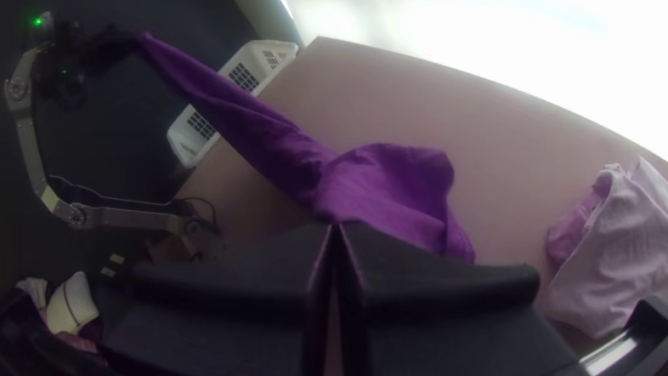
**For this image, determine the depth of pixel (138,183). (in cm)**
160.2

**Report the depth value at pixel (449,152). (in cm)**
53.1

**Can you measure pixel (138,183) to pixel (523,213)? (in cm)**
197.9

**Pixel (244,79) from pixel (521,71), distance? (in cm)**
106.9

